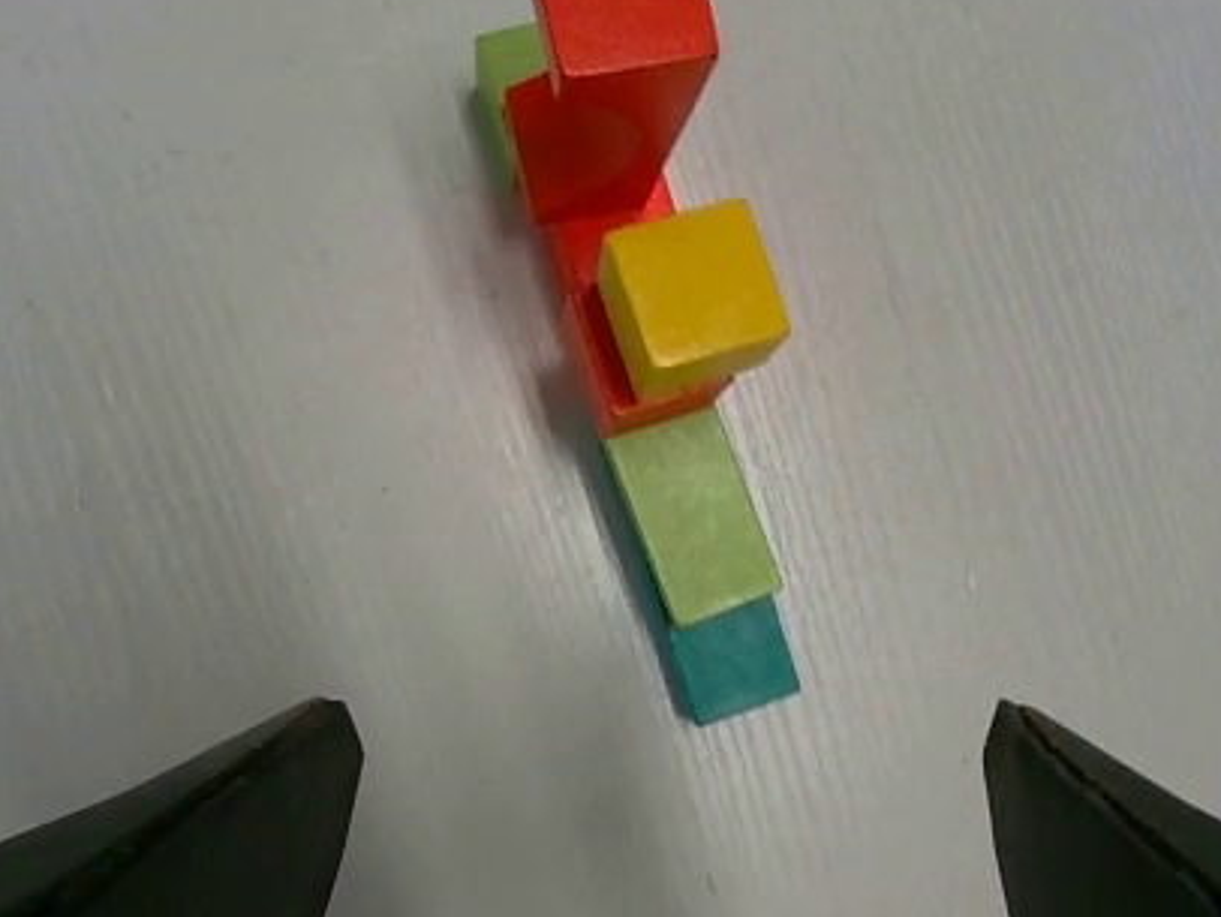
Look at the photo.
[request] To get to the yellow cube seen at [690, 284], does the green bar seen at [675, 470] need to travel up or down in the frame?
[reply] up
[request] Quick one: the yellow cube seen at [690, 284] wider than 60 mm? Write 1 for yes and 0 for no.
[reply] 0
